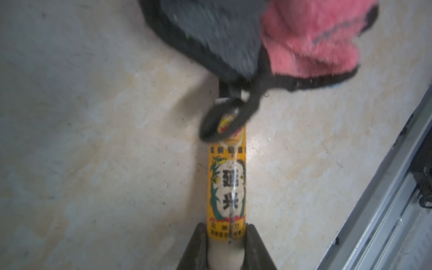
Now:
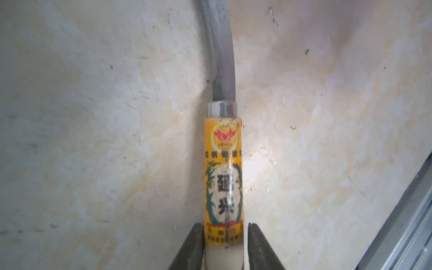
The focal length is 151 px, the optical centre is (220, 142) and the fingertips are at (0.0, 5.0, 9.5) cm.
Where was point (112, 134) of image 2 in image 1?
[50, 97]
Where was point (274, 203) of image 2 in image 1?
[248, 176]
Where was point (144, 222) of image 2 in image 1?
[98, 198]
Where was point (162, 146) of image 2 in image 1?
[115, 111]
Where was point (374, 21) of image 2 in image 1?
out of view
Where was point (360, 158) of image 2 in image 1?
[337, 128]
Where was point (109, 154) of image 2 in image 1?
[49, 120]
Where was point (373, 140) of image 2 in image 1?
[350, 111]
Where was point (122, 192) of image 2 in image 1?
[68, 164]
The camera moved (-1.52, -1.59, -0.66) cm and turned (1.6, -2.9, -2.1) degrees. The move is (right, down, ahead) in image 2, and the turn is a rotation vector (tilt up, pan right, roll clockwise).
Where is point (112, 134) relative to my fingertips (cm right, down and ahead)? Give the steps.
Same point in image 1: (50, 97)
Lens distortion: small
Corrected for the turn = (50, 97) rotated by (-1.6, 2.9, 2.1) degrees = (69, 98)
Shift in x = 69 - 112 = -43 px
Pixels from centre = 69 - 220 = -151 px
Depth = (focal length * move right - pixels from centre * move ahead) / shift = (151 * (-1.52) - (-151) * (-0.66)) / (-43) = (-229.52 - 99.66) / (-43) = -329.18 / (-43) = 7.7 cm
Right of the camera = (x - centre x) * depth / focal length = (112 - 220) * 7.7 / 151 = -5.5 cm
Down from the camera = (y - centre y) * depth / focal length = (134 - 142) * 7.7 / 151 = -0.4 cm
Offset = (right, down, depth) - fingertips = (-5.5, -0.4, 7.7) - (0.0, 5.0, 9.5) = (-5.5, -5.4, -1.8) cm
Between the fingers? no
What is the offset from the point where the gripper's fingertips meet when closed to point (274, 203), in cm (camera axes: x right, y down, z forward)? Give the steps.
Same point in image 1: (248, 176)
Lens distortion: small
Corrected for the turn = (248, 176) rotated by (-1.6, 2.9, 2.1) degrees = (255, 182)
Shift in y = 182 - 203 = -21 px
Pixels from centre = 182 - 142 = 40 px
Depth = (focal length * move down - pixels from centre * move ahead) / shift = (151 * (-1.59) - 40 * (-0.66)) / (-21) = (-240.09 - (-26.4)) / (-21) = -213.69 / (-21) = 10.2 cm
Right of the camera ≈ 3.6 cm
Down from the camera ≈ 3.8 cm
Offset = (right, down, depth) - fingertips = (3.6, 3.8, 10.2) - (0.0, 5.0, 9.5) = (3.6, -1.2, 0.7) cm
Between the fingers? maybe
